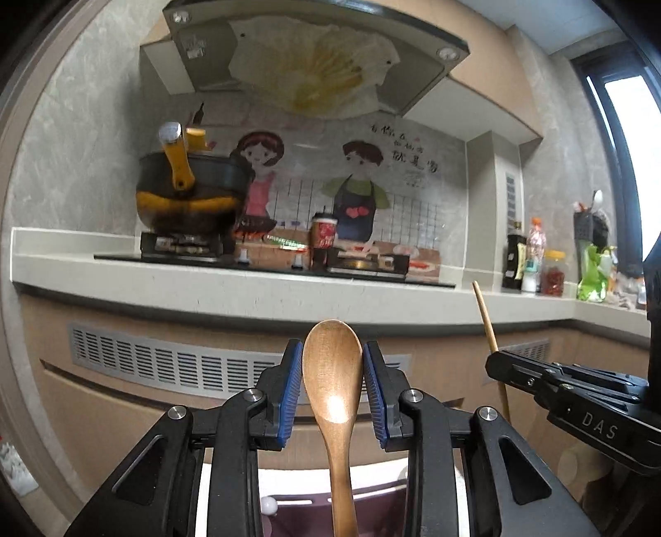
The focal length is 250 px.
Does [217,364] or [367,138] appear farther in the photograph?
[367,138]

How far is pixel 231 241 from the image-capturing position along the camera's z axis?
65.5cm

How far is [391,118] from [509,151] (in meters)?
0.57

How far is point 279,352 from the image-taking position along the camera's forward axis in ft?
1.08

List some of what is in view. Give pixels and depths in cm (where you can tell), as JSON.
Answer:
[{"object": "brown wooden spoon", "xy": [336, 388], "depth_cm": 10.6}, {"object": "holder", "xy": [298, 512]}]

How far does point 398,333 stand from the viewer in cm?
36.5

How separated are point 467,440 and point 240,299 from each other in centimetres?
27.5

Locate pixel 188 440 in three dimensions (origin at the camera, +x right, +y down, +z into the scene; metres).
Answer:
(-0.045, 0.050, 0.058)

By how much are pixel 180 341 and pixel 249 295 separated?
0.13 metres

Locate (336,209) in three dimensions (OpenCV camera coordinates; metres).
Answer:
(0.020, -0.254, 0.900)

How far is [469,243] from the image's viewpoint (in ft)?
3.30

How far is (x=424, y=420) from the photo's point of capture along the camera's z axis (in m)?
0.07

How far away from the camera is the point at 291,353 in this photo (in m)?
0.11

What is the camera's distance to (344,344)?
11.7 centimetres

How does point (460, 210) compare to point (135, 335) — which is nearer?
point (135, 335)

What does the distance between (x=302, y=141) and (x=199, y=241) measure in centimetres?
56.8

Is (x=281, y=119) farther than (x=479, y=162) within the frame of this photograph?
No

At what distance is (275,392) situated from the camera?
82mm
